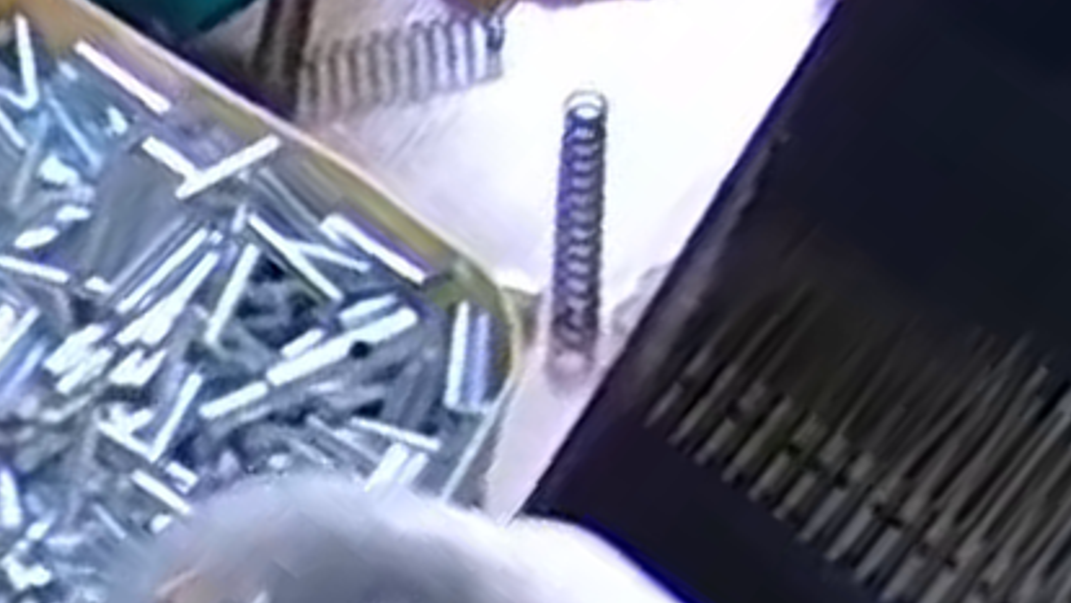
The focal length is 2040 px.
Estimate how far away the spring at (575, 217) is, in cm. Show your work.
Edge pixels: (586, 92), (571, 376)
Physical span ≈ 7.2 cm
Apparent span = √((586 − 571)² + (376 − 92)²) = 284 px
Depth = focal length × physical span / apparent span = 2040 × 7.2 / 284 = 51.7 cm
